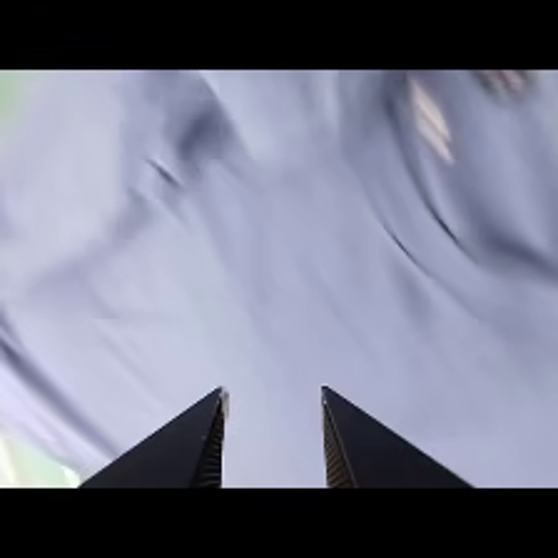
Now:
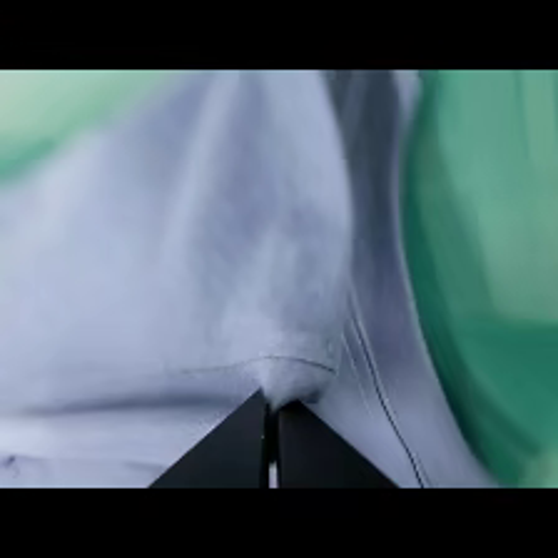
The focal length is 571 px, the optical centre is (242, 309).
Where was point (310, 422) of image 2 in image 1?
on the gripper
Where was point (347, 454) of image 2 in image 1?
on the gripper
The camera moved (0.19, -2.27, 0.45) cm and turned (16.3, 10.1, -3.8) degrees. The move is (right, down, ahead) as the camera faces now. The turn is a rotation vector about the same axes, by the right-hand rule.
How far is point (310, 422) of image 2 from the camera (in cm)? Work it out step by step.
Match in image 1: it moves with the camera, so can't triangulate
Estimated depth ≈ 16.3 cm
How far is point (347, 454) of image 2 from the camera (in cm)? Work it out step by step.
Match in image 1: it moves with the camera, so can't triangulate
Estimated depth ≈ 14.2 cm
